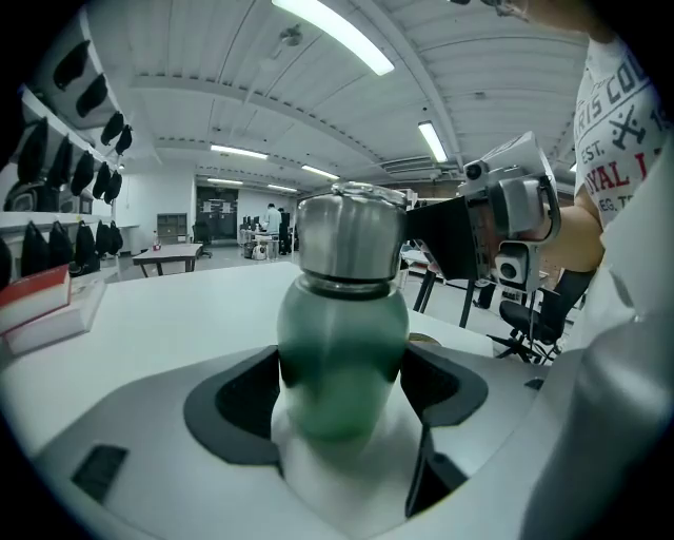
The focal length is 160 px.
Query: i need the depth for the lid seen at <351, 236>
1: 67 millimeters
2: 97 millimeters
Result: 1
Query: What's the 3D distance the bottle seen at <343, 358> to the lid seen at <351, 236>?
1: 97 millimeters
2: 59 millimeters
3: 35 millimeters
Result: 2
Query: In this picture, how far from the camera is the bottle seen at <343, 358>?
1: 235 millimeters
2: 131 millimeters
3: 73 millimeters
4: 40 millimeters
Result: 3
Query: Find the depth of the spot at pixel <322, 333>.
1: 47 millimeters
2: 30 millimeters
3: 73 millimeters
Result: 3
Query: What's the depth to the spot at pixel <319, 301>?
1: 30 millimeters
2: 75 millimeters
3: 19 millimeters
4: 48 millimeters
Result: 2
